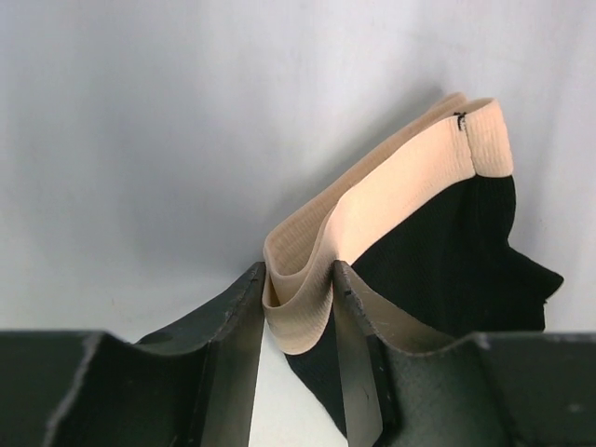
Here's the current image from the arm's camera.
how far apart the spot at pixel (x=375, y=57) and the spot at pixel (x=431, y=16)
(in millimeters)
Estimated: 32 mm.
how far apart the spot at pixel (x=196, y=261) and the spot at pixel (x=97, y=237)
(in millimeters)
Estimated: 35 mm.
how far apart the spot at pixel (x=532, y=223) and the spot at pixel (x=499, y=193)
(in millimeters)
Estimated: 64 mm.
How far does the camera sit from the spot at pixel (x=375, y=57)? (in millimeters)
146 mm from the camera.
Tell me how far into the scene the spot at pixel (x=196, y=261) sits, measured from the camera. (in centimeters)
13.8 cm, roughly.
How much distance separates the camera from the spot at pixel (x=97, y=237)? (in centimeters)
12.0 cm or so.
